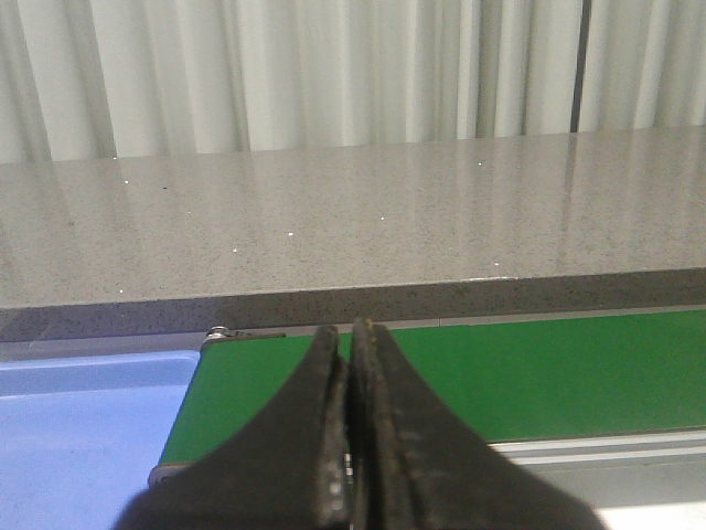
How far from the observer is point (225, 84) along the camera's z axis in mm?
1110

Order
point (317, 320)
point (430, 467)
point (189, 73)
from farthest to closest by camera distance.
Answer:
1. point (189, 73)
2. point (317, 320)
3. point (430, 467)

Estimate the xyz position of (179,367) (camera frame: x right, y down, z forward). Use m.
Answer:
(-0.182, 0.132, 0.566)

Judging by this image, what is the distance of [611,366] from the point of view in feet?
1.457

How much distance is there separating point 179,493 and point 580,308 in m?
0.564

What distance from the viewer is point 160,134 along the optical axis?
3.755ft

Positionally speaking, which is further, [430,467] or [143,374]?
[143,374]

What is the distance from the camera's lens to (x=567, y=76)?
1115mm

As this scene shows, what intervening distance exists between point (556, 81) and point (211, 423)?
3.271ft

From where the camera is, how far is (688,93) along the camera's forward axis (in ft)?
3.704

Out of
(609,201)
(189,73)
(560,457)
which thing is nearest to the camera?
(560,457)

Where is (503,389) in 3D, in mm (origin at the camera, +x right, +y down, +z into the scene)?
(117, 116, 425)

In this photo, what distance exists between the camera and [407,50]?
1.074m

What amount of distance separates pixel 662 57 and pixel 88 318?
113.3 cm

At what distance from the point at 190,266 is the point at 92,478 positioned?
23.5 centimetres

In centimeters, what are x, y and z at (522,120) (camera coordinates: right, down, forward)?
(36.1, -25.7, 116.7)

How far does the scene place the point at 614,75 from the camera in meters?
1.122

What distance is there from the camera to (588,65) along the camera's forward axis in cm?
111.4

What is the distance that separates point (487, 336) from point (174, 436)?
0.898 ft

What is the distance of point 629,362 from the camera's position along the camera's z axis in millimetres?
447

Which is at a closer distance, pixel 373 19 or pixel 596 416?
pixel 596 416

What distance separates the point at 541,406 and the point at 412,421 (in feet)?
1.201
